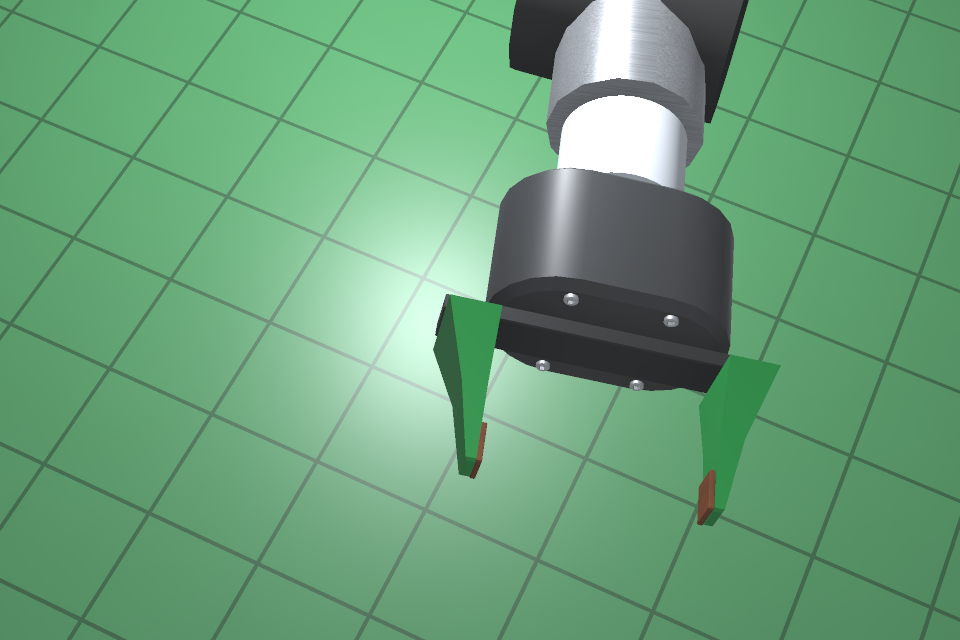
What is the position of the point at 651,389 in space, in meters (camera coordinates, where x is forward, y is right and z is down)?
(0.538, 0.061, 0.025)

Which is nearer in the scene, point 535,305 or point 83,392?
point 535,305

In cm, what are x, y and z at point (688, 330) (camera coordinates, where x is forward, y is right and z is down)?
(50.6, 6.9, 0.3)

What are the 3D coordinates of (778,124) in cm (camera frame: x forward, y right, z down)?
(73.6, 14.4, -9.4)

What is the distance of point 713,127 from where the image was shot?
0.73 metres

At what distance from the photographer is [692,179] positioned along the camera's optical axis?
71.8 centimetres

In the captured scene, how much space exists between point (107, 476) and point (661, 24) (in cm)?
28.9

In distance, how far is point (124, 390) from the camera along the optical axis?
65.1 centimetres

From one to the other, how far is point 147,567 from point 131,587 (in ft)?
0.03

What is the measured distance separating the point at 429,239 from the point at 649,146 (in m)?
0.18

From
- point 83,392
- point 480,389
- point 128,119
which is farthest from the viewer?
point 128,119

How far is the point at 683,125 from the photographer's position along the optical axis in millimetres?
565

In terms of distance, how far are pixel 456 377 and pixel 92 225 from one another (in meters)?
0.27

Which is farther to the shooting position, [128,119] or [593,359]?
[128,119]

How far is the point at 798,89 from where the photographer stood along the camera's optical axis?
748mm

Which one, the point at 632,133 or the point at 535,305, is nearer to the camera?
the point at 535,305

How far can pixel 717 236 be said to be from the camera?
1.718 feet

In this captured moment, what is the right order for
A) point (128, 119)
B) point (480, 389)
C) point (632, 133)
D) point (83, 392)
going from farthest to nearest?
1. point (128, 119)
2. point (83, 392)
3. point (632, 133)
4. point (480, 389)

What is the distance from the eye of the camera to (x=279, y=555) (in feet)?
2.02

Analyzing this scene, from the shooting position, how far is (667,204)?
521mm

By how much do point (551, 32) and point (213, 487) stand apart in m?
0.23

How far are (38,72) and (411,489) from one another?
28.6cm

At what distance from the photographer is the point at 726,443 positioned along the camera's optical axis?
495 mm
